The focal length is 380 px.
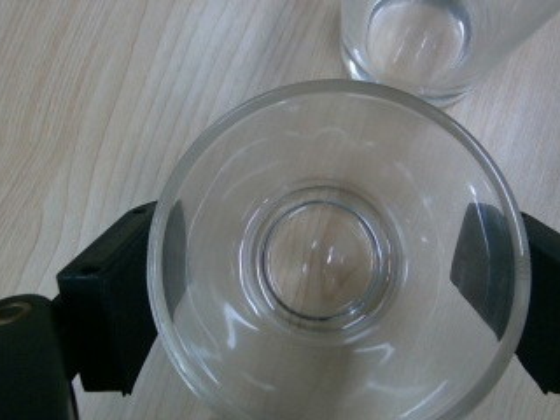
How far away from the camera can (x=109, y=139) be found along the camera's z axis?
0.172 m

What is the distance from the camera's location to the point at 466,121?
0.157m

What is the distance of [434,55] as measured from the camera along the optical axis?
0.527ft

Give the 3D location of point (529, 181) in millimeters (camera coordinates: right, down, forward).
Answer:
(102, -12, 152)

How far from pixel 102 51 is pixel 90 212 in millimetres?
76

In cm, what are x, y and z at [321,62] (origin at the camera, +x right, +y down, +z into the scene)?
(1.8, -6.5, 16.7)

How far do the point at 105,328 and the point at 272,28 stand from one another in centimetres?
14.8

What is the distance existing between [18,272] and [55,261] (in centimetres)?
1.7

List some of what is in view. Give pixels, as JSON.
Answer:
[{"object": "clear drinking glass", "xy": [336, 263]}]

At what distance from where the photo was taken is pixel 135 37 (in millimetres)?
177

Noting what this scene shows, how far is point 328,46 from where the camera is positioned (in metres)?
0.168

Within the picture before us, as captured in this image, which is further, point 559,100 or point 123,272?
point 559,100

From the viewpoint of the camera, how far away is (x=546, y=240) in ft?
0.244

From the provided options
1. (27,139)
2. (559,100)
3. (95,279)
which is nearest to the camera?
(95,279)

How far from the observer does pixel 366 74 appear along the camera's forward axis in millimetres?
162

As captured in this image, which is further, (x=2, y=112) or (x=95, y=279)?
(x=2, y=112)

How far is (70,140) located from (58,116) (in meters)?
0.014

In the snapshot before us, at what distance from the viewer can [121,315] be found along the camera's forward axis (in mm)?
71
